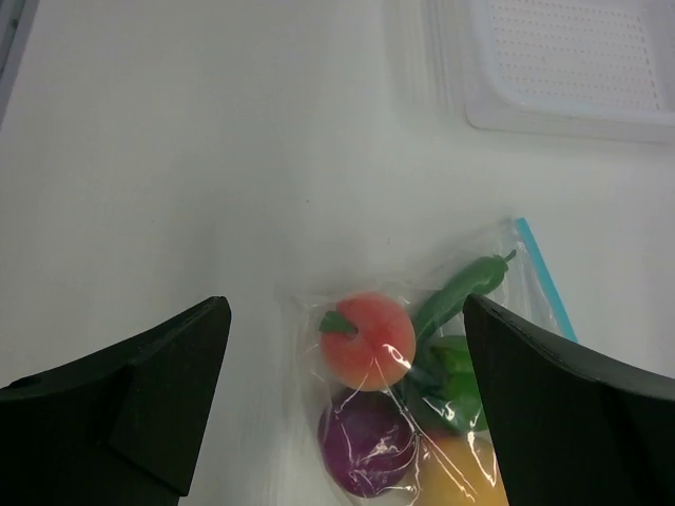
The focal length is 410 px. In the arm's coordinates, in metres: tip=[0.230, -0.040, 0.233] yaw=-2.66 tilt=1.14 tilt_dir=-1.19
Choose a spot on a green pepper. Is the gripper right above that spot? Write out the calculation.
Green pepper: at (481, 276)
Where the gripper would land: (295, 340)
Gap right in the image: about 0.162 m
Gap up in the image: about 0.055 m
Image right, in the arm's axes = (cos(yaw), sin(yaw)) = (cos(-2.66), sin(-2.66)) = (-0.886, -0.463)
Image up, in the arm's axes = (-sin(yaw), cos(yaw)) = (0.463, -0.886)
Move = gap right * image right + gap up * image up = 0.162 * (-0.886, -0.463) + 0.055 * (0.463, -0.886) = (-0.118, -0.124) m
New position = tip + move = (0.230, -0.040) + (-0.118, -0.124) = (0.112, -0.164) m
Distance to move = sqrt((-0.118)^2 + (-0.124)^2) = 0.171 m
Lined up (within 0.02 m)? 0.171 >= 0.02, so no
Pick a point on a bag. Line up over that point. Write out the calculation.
Bag: at (385, 378)
Where the gripper would land: (295, 340)
Gap right in the image: about 0.063 m
Gap up in the image: about -0.031 m
Image right, in the arm's axes = (cos(yaw), sin(yaw)) = (cos(-2.66), sin(-2.66)) = (-0.886, -0.463)
Image up, in the arm's axes = (-sin(yaw), cos(yaw)) = (0.463, -0.886)
Move = gap right * image right + gap up * image up = 0.063 * (-0.886, -0.463) + (-0.031) * (0.463, -0.886) = (-0.070, -0.002) m
New position = tip + move = (0.230, -0.040) + (-0.070, -0.002) = (0.160, -0.042) m
Distance to move = sqrt((-0.070)^2 + (-0.002)^2) = 0.070 m
Lined up before moving (within 0.02 m)? 0.070 >= 0.02, so no
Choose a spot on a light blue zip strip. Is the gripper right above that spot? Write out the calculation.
Light blue zip strip: at (523, 229)
Where the gripper would land: (295, 340)
Gap right in the image: about 0.229 m
Gap up in the image: about 0.113 m
Image right, in the arm's axes = (cos(yaw), sin(yaw)) = (cos(-2.66), sin(-2.66)) = (-0.886, -0.463)
Image up, in the arm's axes = (-sin(yaw), cos(yaw)) = (0.463, -0.886)
Move = gap right * image right + gap up * image up = 0.229 * (-0.886, -0.463) + 0.113 * (0.463, -0.886) = (-0.151, -0.206) m
New position = tip + move = (0.230, -0.040) + (-0.151, -0.206) = (0.079, -0.246) m
Distance to move = sqrt((-0.151)^2 + (-0.206)^2) = 0.255 m
Lined up (within 0.02 m)? 0.255 >= 0.02, so no
